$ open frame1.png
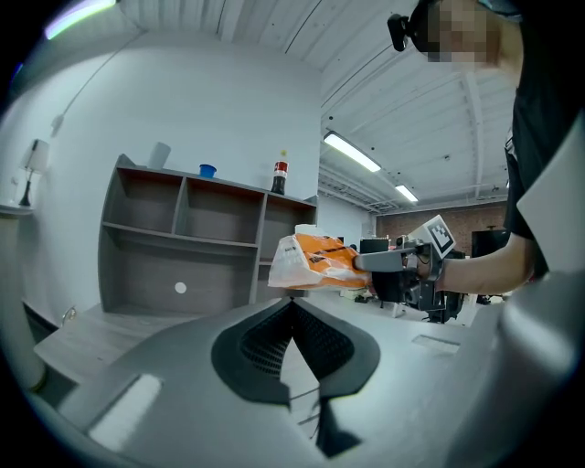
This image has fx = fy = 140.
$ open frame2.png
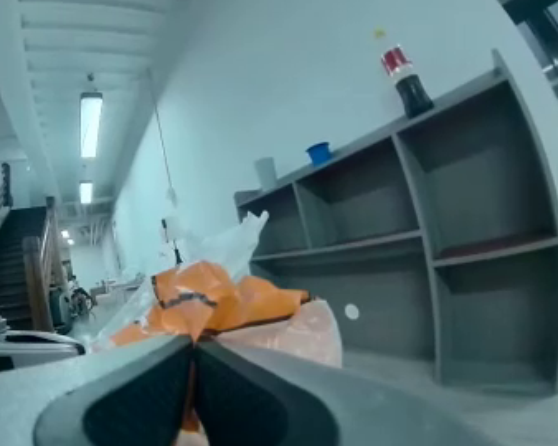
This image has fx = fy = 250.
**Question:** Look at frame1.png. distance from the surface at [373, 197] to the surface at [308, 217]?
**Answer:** approximately 14 feet

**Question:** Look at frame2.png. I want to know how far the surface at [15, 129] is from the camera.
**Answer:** approximately 5 feet

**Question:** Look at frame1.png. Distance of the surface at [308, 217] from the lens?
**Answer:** approximately 2 feet

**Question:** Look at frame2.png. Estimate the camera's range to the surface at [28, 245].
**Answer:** approximately 5 feet

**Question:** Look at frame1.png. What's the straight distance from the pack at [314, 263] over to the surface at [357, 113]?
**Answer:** approximately 8 feet

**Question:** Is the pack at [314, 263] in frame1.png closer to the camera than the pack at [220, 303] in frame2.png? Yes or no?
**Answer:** no

